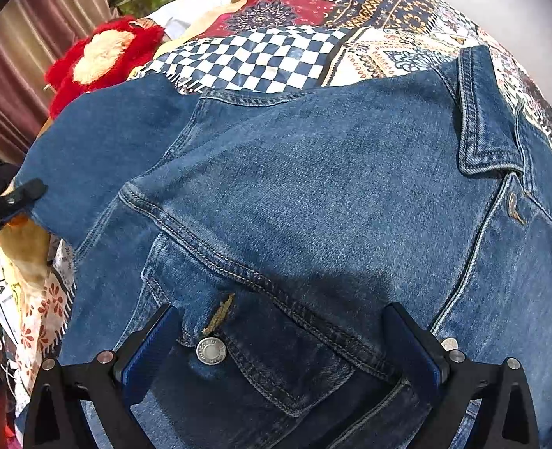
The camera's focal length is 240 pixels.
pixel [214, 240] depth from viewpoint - 12.3 centimeters
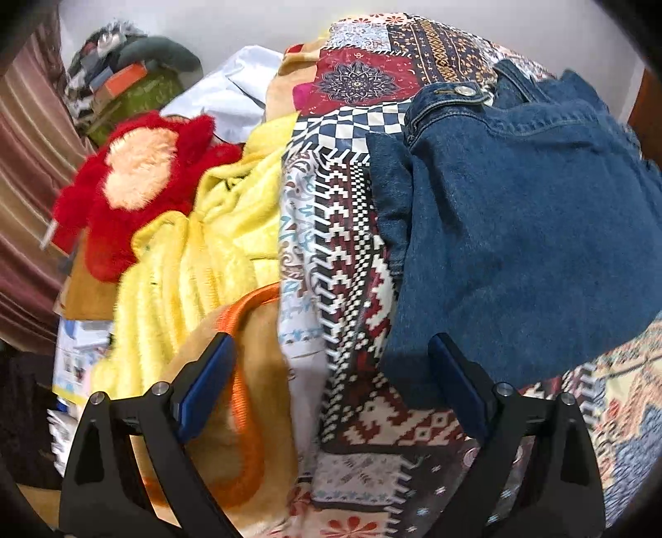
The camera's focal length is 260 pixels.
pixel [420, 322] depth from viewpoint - 12.0 centimeters
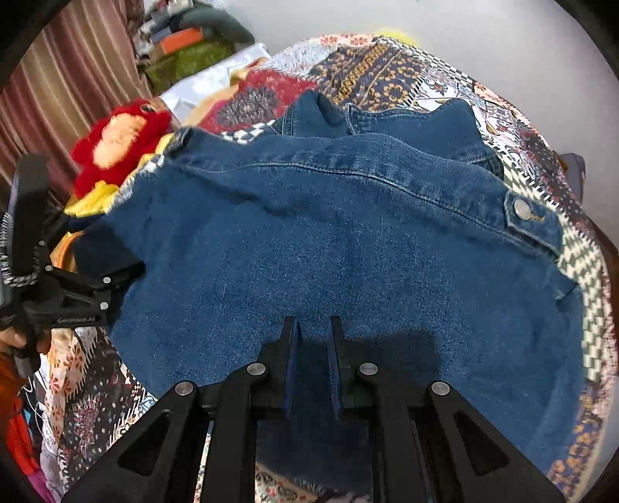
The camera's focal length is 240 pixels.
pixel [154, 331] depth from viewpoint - 13.6 centimeters
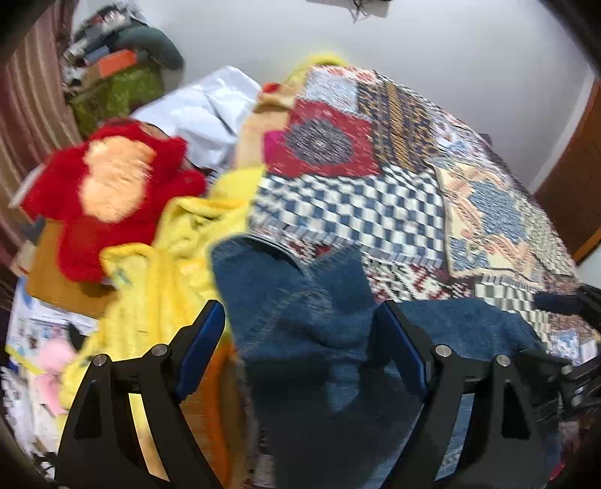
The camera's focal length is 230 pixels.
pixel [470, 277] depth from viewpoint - 20.8 centimeters
